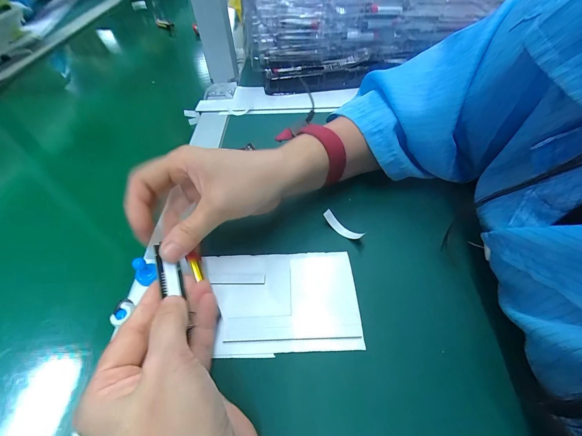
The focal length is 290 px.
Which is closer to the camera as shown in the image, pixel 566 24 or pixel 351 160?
pixel 566 24

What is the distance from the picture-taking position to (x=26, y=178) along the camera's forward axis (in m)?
0.622

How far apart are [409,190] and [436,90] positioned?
0.093 m

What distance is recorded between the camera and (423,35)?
43.1 cm

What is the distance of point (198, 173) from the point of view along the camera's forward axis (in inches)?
8.25

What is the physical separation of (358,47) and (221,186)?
1.188ft

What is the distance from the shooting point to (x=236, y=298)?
0.226 metres

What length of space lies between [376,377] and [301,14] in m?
0.464

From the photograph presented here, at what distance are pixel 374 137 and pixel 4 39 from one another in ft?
2.522

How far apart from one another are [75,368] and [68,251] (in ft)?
1.057

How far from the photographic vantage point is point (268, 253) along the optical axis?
25.2cm

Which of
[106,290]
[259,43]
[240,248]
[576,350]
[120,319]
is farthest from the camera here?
[106,290]

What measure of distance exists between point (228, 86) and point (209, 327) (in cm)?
38.6

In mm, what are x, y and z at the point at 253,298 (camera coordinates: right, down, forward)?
(-29, 63, 225)

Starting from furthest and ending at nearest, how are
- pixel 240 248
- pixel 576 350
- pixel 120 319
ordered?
pixel 240 248, pixel 120 319, pixel 576 350

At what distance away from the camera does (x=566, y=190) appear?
0.573ft

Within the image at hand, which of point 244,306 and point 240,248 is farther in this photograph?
point 240,248

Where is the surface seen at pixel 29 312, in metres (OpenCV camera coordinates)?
(-0.619, 0.223, 0.687)

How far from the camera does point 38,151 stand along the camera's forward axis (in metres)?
0.624

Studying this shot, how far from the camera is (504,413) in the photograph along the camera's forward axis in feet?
0.565

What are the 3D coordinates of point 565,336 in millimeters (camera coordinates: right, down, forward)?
(137, 59, 145)

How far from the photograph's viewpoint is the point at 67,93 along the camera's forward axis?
77.2 centimetres

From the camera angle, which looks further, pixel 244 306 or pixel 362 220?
pixel 362 220
